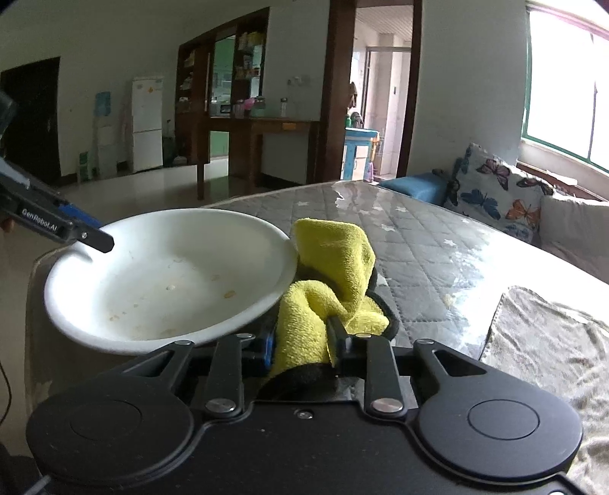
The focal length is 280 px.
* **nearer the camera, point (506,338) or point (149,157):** point (506,338)
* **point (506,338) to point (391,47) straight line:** 4.30 metres
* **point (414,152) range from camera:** 1.86 metres
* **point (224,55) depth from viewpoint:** 3.28 metres
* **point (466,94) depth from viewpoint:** 1.45 metres
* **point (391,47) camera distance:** 3.12 metres
